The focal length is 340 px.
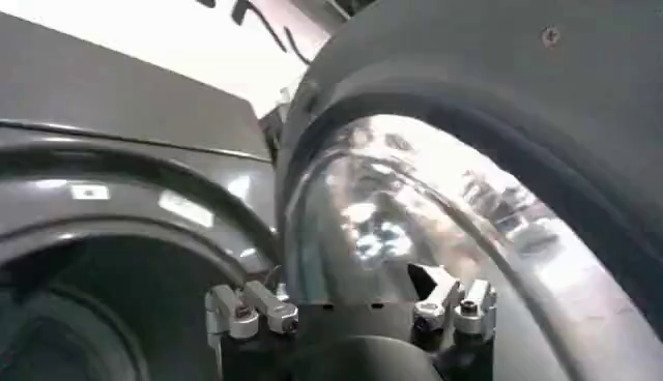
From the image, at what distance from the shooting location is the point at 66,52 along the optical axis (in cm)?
37.6

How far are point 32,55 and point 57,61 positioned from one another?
0.067 feet

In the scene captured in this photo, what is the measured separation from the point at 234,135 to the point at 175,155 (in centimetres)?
13.4

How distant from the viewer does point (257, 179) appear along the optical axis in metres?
0.55

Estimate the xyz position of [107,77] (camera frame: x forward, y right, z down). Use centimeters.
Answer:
(40.4, -26.4, -13.6)

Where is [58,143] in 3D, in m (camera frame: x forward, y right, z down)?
(0.328, -0.262, -0.046)

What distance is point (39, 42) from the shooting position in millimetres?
357

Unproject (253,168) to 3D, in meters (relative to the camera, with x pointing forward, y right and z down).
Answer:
(0.551, -0.122, -0.037)

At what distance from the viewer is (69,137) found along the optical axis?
0.34 metres

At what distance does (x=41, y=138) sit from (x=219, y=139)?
224mm

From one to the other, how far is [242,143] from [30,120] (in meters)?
0.28

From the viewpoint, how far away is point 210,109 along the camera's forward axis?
53.1 cm

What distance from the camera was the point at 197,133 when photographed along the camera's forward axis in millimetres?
483

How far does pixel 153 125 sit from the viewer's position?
426 mm

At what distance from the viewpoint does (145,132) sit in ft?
1.35

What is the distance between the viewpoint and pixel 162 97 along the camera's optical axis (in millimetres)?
459
